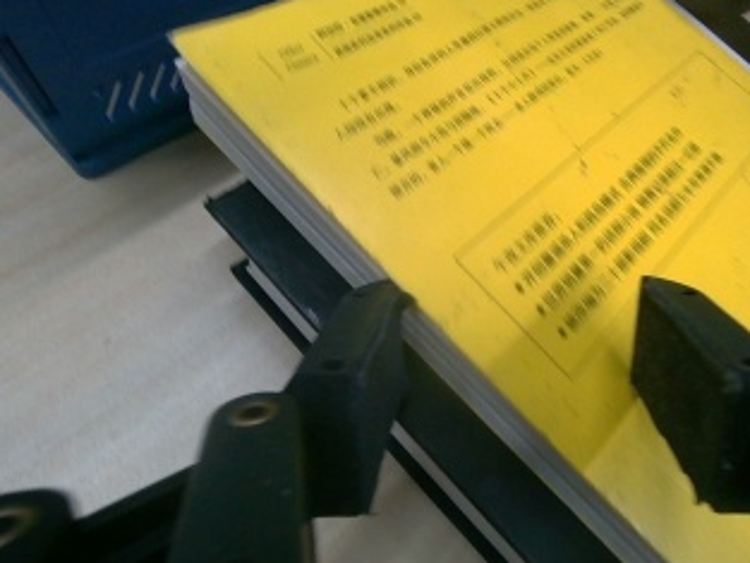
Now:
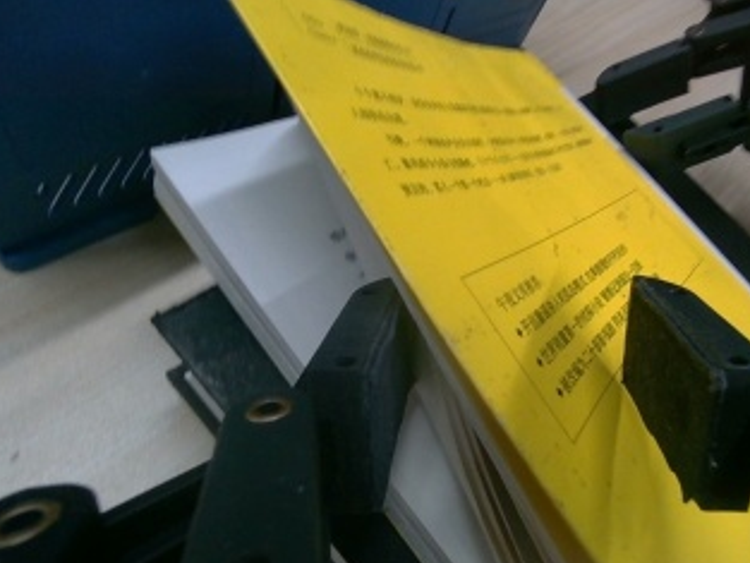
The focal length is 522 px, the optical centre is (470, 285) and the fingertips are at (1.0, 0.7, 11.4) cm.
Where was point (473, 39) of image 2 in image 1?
out of view
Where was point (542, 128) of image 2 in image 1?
[578, 9]
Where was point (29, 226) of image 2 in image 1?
[94, 130]
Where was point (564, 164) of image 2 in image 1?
[605, 47]
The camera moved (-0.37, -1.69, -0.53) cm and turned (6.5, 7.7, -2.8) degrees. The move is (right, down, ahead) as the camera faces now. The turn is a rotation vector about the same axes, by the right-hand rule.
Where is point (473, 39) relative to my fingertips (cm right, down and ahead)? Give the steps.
In image 1: out of view, so can't triangulate
Depth: about 24.2 cm
Right of the camera = (x - centre x) * depth / focal length = (473 - 470) * 24.2 / 522 = 0.1 cm
Down from the camera = (y - centre y) * depth / focal length = (39 - 285) * 24.2 / 522 = -11.4 cm
From the fingertips = (right, down, depth) - fingertips = (0.1, -11.4, 24.2) - (1.0, 0.7, 11.4) = (-0.9, -12.1, 12.8) cm
Would closing now pinch that exact spot? no
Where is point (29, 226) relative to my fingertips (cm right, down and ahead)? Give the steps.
In image 1: (94, 130)
Lens distortion: small
Without the rotation = (94, 130) rotated by (-6.5, -7.7, 2.8) degrees = (-3, 158)
Disparity in y = 158 - 226 = -68 px
Pixels from centre = 158 - 285 = -127 px
Depth = (focal length * move down - pixels from centre * move ahead) / disparity = (522 * (-1.69) - (-127) * (-0.53)) / (-68) = (-882.18 - 67.31) / (-68) = -949.49 / (-68) = 14.0 cm
Right of the camera: about -12.0 cm
Down from the camera: about -1.6 cm
From the fingertips = (right, down, depth) - fingertips = (-12.0, -1.6, 14.0) - (1.0, 0.7, 11.4) = (-13.0, -2.3, 2.6) cm
Would closing now pinch that exact spot? no
